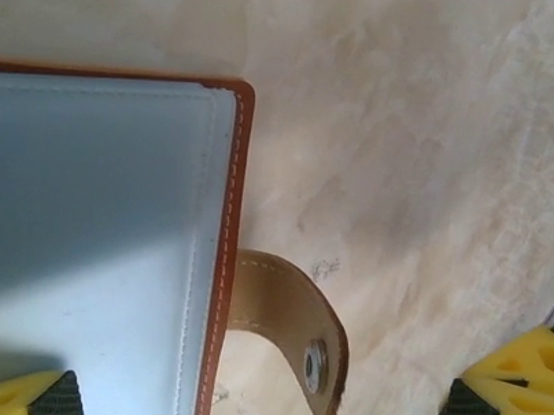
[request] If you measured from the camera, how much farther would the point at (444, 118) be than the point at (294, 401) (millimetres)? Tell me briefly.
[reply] It's 29 mm farther away.
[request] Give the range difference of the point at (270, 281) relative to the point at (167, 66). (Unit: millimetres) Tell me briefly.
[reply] The gap is 26 mm.
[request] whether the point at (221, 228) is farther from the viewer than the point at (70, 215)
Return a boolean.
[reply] true
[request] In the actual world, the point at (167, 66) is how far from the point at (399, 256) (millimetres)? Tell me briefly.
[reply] It comes to 138 mm.
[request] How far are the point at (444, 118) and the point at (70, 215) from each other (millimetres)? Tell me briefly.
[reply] Roughly 162 mm in a straight line.
